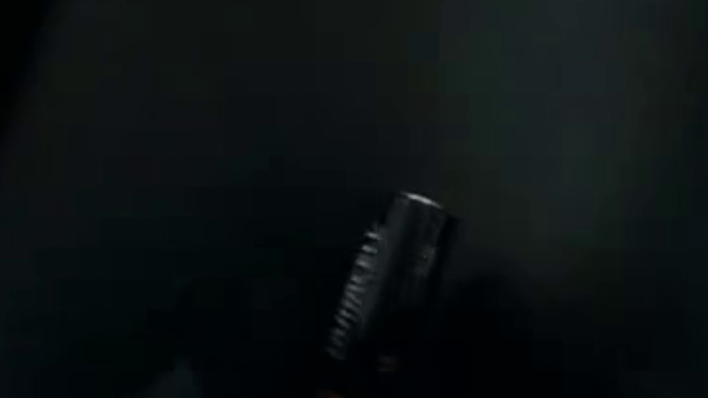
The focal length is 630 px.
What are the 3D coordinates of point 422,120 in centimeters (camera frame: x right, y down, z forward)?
(1.1, -1.2, 10.0)

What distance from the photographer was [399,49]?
0.329ft

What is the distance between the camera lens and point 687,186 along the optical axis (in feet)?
0.334

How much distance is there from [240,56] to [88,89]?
0.082 feet

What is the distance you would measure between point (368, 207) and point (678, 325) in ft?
0.171

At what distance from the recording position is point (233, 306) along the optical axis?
9.7 centimetres

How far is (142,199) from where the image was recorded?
3.81 inches

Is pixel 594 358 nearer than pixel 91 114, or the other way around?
pixel 594 358

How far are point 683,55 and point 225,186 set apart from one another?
76 mm

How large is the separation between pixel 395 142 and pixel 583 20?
3.6cm

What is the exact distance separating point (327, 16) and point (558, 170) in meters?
0.044

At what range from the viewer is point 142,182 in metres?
0.097

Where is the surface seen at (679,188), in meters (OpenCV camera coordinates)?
(0.051, -0.002, 0.102)

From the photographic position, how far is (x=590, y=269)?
0.329 feet

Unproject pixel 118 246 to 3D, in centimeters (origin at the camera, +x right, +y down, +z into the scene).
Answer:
(-3.7, 0.7, 9.6)

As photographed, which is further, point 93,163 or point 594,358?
point 93,163

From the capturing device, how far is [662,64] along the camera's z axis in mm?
102

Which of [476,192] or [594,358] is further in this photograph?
[476,192]

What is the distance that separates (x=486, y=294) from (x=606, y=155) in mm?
29

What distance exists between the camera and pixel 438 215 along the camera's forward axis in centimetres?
9.4

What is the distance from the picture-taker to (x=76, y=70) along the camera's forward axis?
9.7 cm
